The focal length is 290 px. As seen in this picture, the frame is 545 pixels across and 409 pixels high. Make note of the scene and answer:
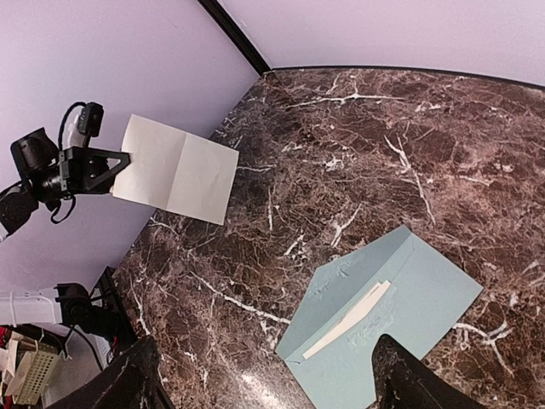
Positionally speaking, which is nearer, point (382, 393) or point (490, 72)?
point (382, 393)

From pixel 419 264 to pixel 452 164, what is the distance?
145mm

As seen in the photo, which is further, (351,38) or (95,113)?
(351,38)

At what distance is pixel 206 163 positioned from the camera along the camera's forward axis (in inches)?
17.58

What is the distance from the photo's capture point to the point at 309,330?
1.056ft

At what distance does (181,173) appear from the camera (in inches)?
16.86

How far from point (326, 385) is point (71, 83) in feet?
2.398

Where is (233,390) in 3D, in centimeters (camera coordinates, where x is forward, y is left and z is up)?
(33.4, 4.1, -24.7)

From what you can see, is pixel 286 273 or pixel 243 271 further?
pixel 243 271

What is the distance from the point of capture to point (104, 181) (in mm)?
392

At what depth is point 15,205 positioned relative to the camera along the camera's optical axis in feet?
1.138

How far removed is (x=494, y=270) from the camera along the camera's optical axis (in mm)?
238

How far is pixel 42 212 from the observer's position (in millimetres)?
561

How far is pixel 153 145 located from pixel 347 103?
13.65 inches

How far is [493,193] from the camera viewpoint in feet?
0.904

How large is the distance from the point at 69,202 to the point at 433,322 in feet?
2.457

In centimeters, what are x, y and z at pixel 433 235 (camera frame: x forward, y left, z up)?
(30.1, -19.8, -3.5)
